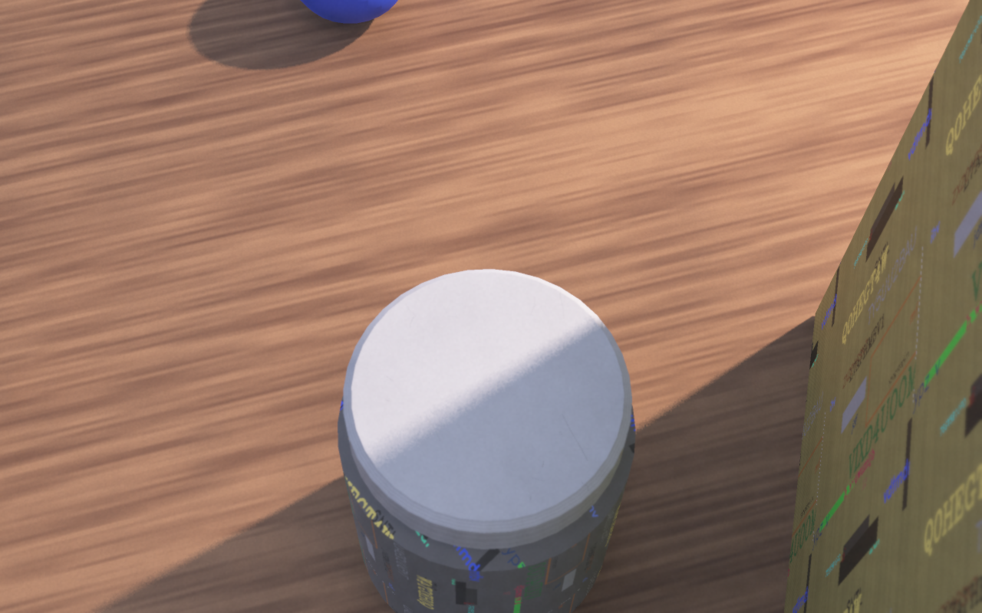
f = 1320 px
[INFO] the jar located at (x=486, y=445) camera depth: 0.285 m
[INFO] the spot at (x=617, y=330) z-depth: 0.405 m
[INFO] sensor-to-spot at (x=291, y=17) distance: 0.462 m
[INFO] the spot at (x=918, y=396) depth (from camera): 0.261 m
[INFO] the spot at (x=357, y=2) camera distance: 0.435 m
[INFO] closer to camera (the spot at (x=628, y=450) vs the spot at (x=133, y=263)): the spot at (x=628, y=450)
